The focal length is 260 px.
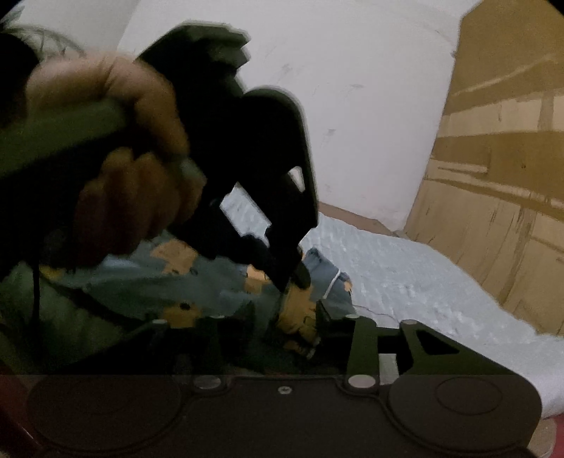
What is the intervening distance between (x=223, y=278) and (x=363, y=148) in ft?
4.635

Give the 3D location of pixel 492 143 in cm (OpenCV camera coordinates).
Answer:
(83.4, -39.5, 76.2)

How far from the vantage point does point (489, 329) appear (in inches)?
11.34

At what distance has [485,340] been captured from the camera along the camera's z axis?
255 mm

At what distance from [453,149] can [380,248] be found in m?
0.972

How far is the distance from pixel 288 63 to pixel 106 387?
65.53 inches

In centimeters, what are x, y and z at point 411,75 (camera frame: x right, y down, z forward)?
(77.6, -102.8, 124.9)

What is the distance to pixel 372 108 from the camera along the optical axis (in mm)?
1340

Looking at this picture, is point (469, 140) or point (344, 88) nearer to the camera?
point (469, 140)

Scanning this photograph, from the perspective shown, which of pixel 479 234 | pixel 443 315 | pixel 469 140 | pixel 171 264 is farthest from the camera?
pixel 469 140

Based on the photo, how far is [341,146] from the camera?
1.421 m

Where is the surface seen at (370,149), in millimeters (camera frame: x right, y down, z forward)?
(492, -535, 1409)

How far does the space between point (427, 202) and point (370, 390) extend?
1456 mm

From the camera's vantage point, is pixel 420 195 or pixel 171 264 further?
pixel 420 195

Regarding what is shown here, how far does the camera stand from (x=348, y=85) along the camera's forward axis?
1313 mm

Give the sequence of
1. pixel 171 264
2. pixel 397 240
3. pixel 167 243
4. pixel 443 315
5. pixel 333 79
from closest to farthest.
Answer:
pixel 171 264, pixel 167 243, pixel 443 315, pixel 397 240, pixel 333 79

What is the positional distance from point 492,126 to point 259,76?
4.179ft

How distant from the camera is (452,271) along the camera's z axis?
548mm

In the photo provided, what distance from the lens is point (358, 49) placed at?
4.058 ft

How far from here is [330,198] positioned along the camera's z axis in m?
1.511

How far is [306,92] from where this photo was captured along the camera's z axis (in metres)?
1.348

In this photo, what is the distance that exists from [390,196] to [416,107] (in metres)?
0.589

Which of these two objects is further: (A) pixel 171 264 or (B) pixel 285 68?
(B) pixel 285 68
